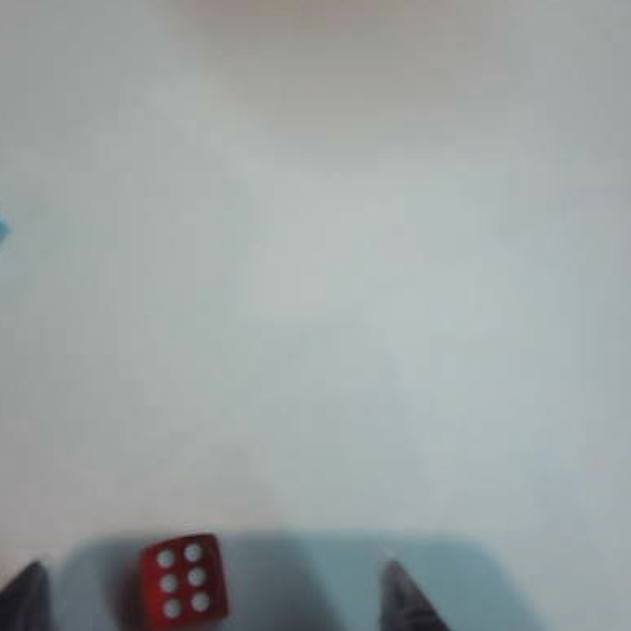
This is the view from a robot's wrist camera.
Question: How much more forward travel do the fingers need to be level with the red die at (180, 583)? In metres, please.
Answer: 0.005 metres

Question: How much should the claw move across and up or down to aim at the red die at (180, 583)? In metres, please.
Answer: Left: 0.006 metres, down: 0.012 metres

